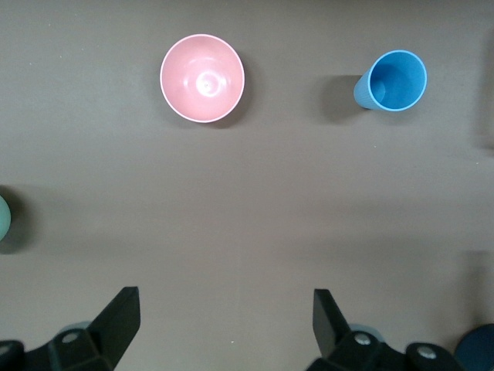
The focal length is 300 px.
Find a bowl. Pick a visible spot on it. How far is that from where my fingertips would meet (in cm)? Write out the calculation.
Where the fingertips would meet: pixel (229, 295), depth ≈ 16.4 cm
Bowl: pixel (201, 75), depth ≈ 51.4 cm
Forward = object depth − fingertip depth = 51.4 − 16.4 = 35.0 cm
Right of the fingertips ≈ -7.0 cm
Down from the fingertips ≈ -25.2 cm
Total distance = √(forward² + right² + down²) = √(35.0² + (-7.0)² + (-25.2)²) = 43.7 cm
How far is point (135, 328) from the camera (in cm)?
14.4
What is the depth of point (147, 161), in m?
0.555
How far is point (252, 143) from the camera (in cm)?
54.4
